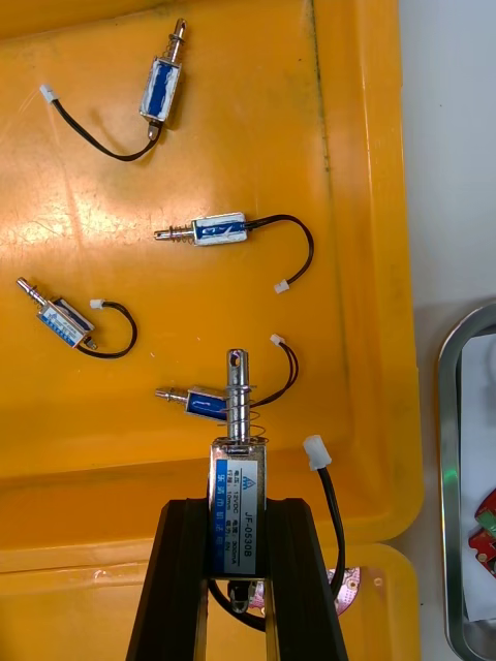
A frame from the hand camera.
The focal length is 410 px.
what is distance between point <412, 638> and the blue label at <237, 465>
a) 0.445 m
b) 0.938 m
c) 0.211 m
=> c
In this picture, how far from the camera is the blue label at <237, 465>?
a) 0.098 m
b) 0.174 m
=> a
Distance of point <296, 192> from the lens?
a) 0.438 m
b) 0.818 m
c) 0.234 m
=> c
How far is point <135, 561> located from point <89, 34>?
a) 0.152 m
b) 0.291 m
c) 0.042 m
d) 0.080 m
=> b
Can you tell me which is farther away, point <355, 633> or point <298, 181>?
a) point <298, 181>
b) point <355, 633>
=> b
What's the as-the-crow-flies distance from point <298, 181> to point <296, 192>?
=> 0.006 m
